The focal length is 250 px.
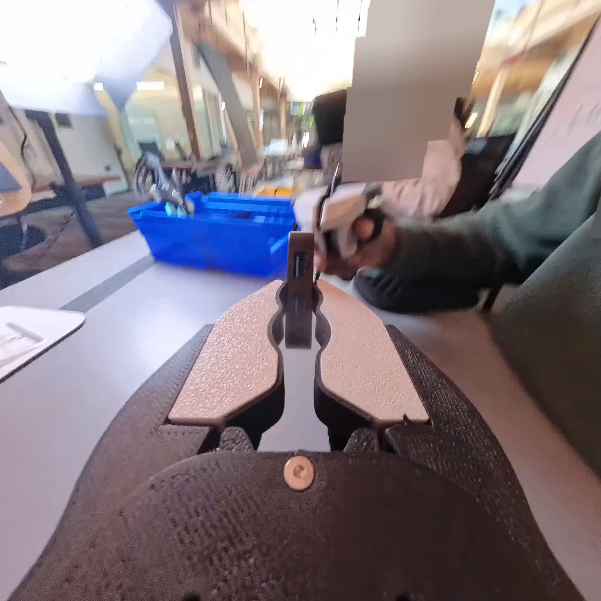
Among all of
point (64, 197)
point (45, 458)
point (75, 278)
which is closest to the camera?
point (45, 458)

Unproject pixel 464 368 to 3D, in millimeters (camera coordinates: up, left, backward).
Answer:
(-74, -178, -273)

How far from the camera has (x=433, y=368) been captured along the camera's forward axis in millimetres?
78

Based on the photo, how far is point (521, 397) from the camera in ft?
0.798

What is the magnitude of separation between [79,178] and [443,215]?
2.175 meters

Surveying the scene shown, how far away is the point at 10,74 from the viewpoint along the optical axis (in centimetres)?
44.7

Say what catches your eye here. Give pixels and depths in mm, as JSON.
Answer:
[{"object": "grey table", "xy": [130, 325], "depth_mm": 340}, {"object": "dark switch box", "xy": [299, 257], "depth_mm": 122}, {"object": "blue bin", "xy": [221, 240], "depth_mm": 442}]

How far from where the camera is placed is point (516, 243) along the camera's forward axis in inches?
13.38

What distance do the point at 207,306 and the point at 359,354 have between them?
338mm

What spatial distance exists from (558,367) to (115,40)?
88.1 cm

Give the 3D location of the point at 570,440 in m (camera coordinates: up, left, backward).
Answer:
(-0.114, -0.220, -0.206)

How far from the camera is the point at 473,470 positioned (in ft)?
0.177

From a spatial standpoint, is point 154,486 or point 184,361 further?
point 184,361

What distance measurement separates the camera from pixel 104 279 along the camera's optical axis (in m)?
0.457

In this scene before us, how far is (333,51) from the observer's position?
462.8 centimetres

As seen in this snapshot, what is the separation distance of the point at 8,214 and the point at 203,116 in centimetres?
601.8

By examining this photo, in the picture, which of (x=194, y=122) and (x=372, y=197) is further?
(x=194, y=122)

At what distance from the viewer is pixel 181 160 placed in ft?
10.832
